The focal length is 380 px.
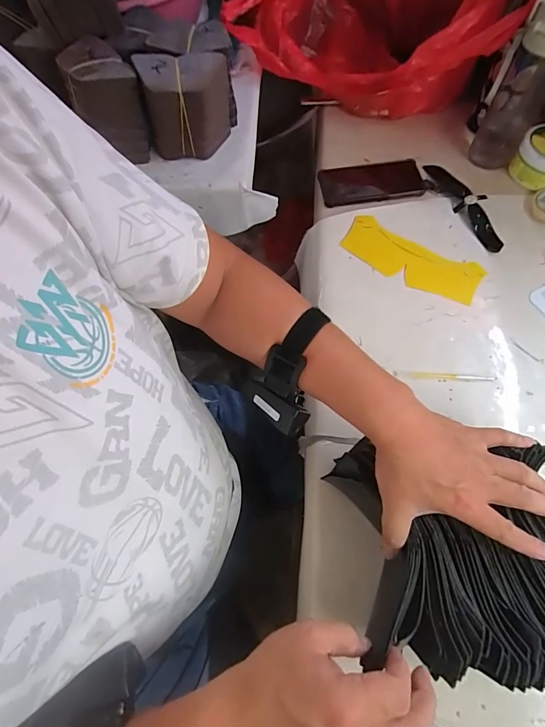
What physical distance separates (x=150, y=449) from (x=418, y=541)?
248 mm

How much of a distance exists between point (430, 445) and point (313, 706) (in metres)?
0.202

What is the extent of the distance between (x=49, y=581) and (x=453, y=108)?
1118 millimetres

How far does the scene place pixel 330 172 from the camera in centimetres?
71.5

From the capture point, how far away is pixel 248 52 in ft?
2.640

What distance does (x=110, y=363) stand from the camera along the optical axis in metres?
0.248

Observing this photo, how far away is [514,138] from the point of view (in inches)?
27.94

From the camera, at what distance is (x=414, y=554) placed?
336 millimetres

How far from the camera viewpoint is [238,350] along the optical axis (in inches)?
15.16

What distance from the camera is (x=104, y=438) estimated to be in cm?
24.2

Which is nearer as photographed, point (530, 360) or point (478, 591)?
point (478, 591)

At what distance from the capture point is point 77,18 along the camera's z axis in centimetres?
62.8

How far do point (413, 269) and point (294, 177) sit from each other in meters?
0.876

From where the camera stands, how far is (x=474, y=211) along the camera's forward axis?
636 millimetres

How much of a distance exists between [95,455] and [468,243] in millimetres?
625

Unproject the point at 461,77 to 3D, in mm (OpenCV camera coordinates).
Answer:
(376, -568, 749)

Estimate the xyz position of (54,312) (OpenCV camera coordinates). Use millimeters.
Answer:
(-124, -29, 215)

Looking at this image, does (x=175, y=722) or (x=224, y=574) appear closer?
(x=175, y=722)

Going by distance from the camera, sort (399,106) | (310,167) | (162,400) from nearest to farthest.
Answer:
(162,400)
(399,106)
(310,167)

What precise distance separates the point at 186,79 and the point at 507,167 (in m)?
0.598

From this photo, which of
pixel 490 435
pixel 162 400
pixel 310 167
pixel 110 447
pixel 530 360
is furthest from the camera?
pixel 310 167

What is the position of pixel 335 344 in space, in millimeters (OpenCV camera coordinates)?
(57, -17, 338)

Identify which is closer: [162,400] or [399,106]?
[162,400]
